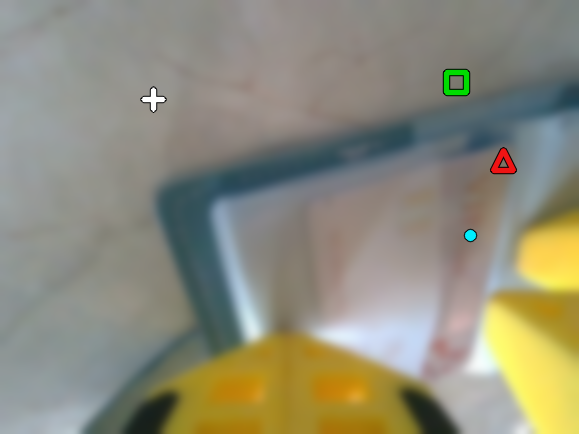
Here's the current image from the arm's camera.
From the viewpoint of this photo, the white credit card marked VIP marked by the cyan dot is 95 mm away.
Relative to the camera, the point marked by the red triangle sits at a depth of 88 mm.
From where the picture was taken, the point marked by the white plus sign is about 63 mm away.
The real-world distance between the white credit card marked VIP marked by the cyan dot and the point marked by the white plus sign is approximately 84 mm.
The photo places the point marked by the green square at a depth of 81 mm.
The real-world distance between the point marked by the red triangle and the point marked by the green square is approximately 24 mm.
